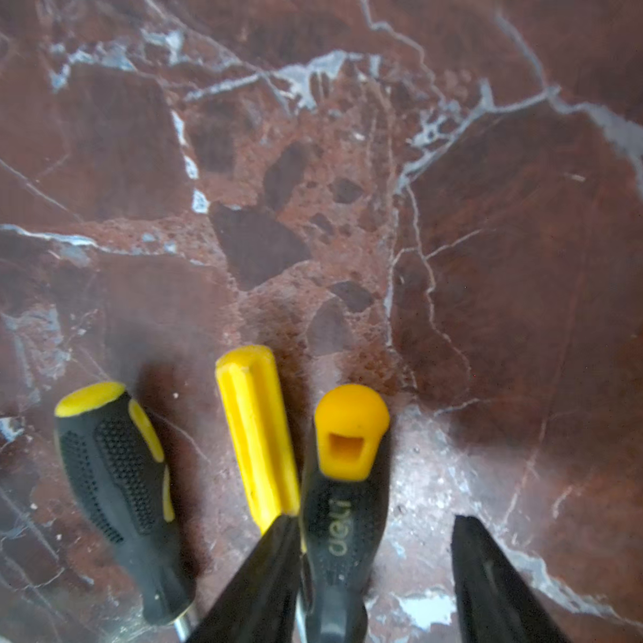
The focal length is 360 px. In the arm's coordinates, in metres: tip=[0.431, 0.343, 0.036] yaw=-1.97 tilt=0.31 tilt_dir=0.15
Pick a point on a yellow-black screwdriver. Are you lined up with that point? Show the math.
Yellow-black screwdriver: pixel (109, 445)
Going straight down, the gripper lands at: (377, 527)
Error right in the image: about -0.080 m
Error up in the image: about 0.013 m
Image right, in the arm's axes = (cos(yaw), sin(yaw)) = (cos(-1.97), sin(-1.97)) = (-0.389, -0.921)
Image up, in the arm's axes = (-sin(yaw), cos(yaw)) = (0.921, -0.389)
Move = error right * image right + error up * image up = -0.080 * (-0.389, -0.921) + 0.013 * (0.921, -0.389) = (0.043, 0.069) m
Target = tip + move = (0.431, 0.343) + (0.043, 0.069) = (0.474, 0.412) m
Length of the move = sqrt(0.043^2 + 0.069^2) = 0.081 m
Lined up (within 0.02 m)? 0.081 >= 0.02, so no
